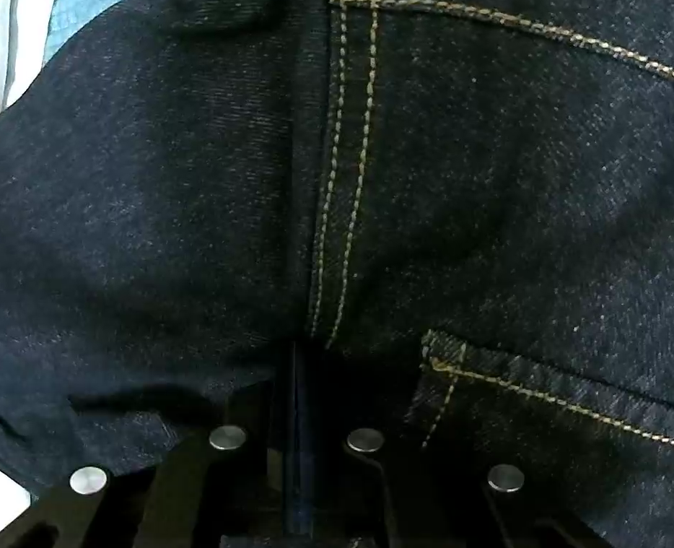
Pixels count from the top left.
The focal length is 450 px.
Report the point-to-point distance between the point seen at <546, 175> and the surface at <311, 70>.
0.055 m

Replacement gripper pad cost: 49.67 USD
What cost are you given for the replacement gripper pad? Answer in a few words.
49.67 USD

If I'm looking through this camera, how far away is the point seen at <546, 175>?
0.080 m

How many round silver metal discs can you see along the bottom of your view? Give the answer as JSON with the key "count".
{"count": 4}

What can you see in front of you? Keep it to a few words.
Dark denim with tan stitching, gripper fingers, light blue fabric

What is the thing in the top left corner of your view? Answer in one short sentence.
It looks like a piece of light blue fabric next to something white.

